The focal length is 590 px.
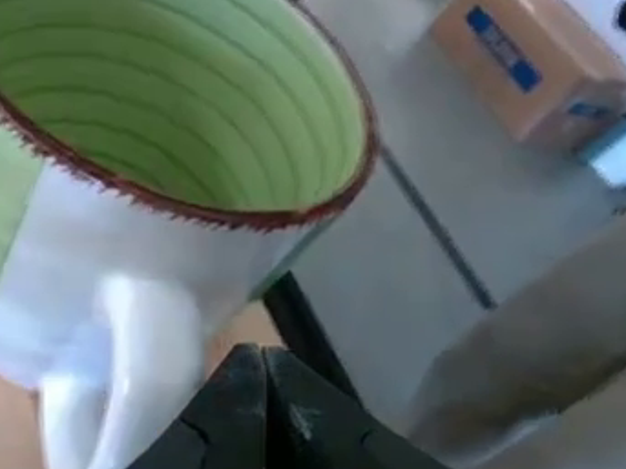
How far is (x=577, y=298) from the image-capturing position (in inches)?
31.89

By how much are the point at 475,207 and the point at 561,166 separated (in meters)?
0.75

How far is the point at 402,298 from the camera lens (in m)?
1.58

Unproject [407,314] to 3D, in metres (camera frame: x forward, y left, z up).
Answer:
(1.547, -0.232, -0.205)

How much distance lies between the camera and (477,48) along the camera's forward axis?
99.62 inches

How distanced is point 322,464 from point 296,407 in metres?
0.01

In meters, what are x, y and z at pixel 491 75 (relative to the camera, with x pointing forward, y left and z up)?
(2.498, -0.680, 0.614)

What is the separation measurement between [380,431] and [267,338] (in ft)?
0.47

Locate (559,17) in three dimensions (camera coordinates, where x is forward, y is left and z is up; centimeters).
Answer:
(252.2, -92.9, 83.2)

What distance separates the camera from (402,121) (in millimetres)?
2134

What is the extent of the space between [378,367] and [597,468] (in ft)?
2.16

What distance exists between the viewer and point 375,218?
173.5cm

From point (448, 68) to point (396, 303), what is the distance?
1.43 m

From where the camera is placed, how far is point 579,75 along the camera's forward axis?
2.27 m

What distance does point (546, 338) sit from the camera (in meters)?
0.83

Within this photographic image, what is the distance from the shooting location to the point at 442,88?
2.48 meters

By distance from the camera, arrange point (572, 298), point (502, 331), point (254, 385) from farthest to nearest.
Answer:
1. point (502, 331)
2. point (572, 298)
3. point (254, 385)

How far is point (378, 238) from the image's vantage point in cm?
168.3

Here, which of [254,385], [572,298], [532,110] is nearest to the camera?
[254,385]

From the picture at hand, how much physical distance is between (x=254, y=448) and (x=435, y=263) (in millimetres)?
1715

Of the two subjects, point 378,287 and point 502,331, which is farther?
point 378,287

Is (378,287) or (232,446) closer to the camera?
(232,446)
